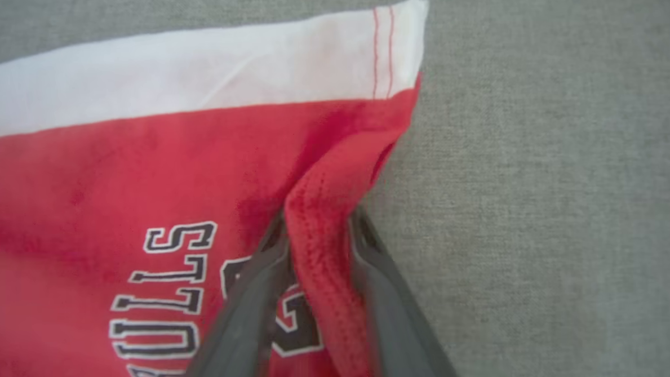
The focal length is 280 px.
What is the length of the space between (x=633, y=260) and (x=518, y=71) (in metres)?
0.08

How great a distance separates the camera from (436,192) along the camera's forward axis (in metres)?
0.10

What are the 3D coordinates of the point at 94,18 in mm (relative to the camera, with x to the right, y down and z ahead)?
(-101, -72, 114)

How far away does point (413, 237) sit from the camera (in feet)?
0.31

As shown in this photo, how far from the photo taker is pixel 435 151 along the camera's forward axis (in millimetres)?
99

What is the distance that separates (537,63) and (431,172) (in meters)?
0.06

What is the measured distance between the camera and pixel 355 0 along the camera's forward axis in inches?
4.32

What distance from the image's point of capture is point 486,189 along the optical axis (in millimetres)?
97

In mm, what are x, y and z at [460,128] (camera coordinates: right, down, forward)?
(45, -22, 100)

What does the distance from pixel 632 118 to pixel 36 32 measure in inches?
9.65

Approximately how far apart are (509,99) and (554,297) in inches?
2.84

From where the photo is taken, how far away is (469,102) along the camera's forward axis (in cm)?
10.2

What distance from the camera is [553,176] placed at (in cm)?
9.8

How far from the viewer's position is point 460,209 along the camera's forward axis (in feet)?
0.32

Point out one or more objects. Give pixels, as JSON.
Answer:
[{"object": "shorts", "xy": [110, 178]}]
